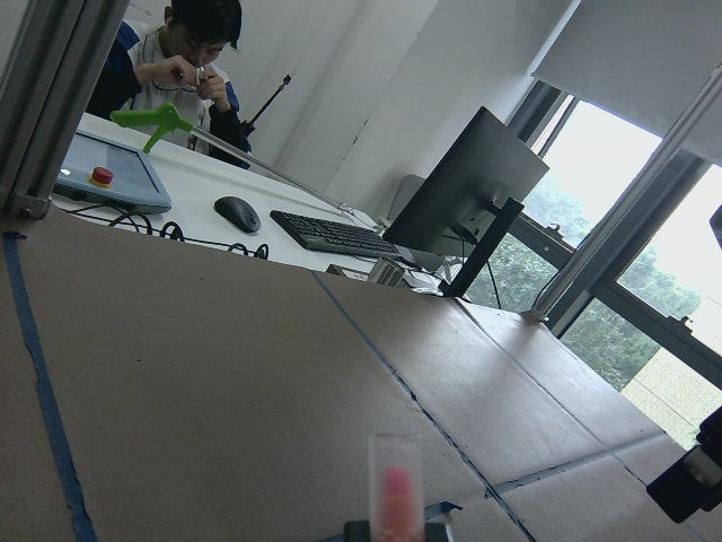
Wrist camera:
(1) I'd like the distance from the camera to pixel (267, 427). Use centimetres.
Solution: About 44 centimetres from the camera.
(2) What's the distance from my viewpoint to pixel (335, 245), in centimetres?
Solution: Looks like 125 centimetres.
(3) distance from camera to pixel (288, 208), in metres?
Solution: About 1.37 metres.
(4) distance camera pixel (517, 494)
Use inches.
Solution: About 23 inches.
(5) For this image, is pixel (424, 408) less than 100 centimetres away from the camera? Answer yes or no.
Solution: Yes.
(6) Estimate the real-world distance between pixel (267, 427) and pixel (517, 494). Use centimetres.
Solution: Best guess: 30 centimetres.
